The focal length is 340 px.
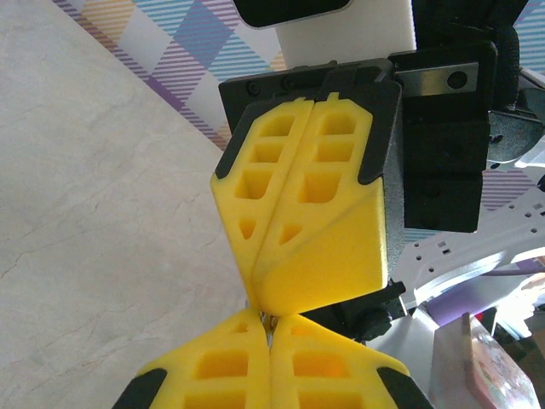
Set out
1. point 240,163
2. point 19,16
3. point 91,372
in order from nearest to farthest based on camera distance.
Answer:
point 240,163 < point 91,372 < point 19,16

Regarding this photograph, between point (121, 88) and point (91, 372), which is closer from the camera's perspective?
point (91, 372)

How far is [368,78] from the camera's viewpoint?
105 millimetres

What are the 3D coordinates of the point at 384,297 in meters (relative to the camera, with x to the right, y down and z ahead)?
(0.131, 0.103, 0.373)

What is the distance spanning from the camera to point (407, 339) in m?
0.641

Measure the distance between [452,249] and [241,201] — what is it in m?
0.351

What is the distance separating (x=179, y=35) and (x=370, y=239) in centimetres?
68.4

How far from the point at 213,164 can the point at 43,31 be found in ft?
1.083

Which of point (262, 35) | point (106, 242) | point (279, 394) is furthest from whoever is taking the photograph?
point (262, 35)

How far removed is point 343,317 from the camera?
1.312ft

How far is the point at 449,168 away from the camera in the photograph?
4.84 inches

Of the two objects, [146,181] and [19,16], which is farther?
[19,16]

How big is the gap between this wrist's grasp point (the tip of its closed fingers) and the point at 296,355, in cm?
2.3

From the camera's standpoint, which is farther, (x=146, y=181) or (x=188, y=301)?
(x=146, y=181)

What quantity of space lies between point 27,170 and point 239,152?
342 millimetres

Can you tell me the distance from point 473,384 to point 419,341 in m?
0.154

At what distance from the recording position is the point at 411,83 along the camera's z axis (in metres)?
0.118

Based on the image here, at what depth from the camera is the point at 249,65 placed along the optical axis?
64.0cm

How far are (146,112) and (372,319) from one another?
0.467 metres

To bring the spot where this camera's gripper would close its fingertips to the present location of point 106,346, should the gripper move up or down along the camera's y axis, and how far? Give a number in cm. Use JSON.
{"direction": "down", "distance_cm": 8.7}

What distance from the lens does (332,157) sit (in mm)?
93

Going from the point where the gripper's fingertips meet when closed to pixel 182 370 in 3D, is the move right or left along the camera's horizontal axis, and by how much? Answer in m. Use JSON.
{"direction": "left", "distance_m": 0.017}

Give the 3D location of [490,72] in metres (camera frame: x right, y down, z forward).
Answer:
(0.074, -0.044, 0.109)

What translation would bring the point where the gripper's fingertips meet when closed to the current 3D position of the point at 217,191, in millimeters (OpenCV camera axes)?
(-15, -39, 3)

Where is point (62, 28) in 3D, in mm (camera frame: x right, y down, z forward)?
(-344, -297, 555)

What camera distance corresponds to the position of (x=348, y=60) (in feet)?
0.420

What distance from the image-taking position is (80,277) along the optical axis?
1.019ft
